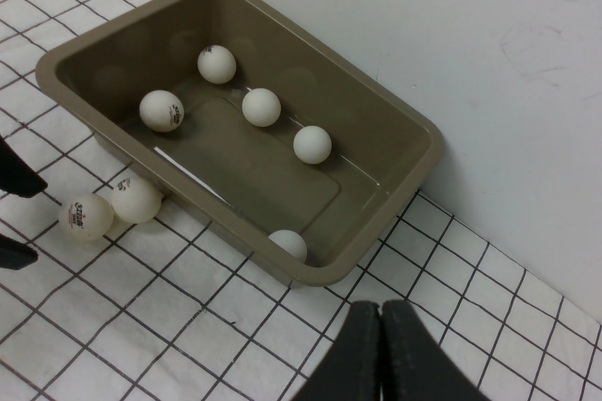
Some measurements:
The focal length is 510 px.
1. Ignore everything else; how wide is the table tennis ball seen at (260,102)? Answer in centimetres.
4.0 centimeters
